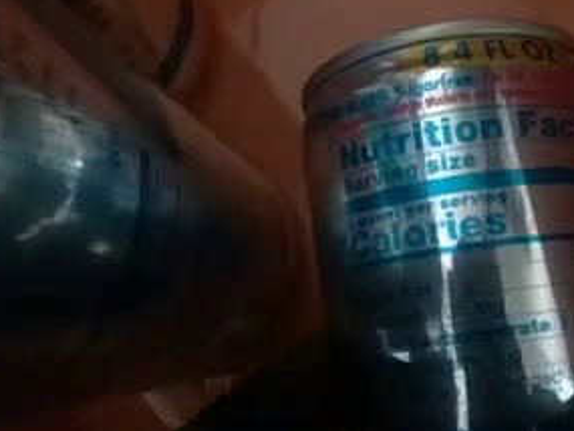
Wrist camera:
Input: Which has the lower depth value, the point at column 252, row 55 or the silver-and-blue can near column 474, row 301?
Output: The silver-and-blue can near column 474, row 301
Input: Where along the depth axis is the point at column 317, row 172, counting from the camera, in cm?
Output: 10.1 centimetres
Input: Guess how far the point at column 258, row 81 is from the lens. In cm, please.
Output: 15.0 centimetres
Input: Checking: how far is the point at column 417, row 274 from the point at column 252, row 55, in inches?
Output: 3.2 inches
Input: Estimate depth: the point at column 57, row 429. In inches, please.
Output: 5.8 inches
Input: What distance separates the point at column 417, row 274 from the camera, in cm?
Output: 8.6 centimetres
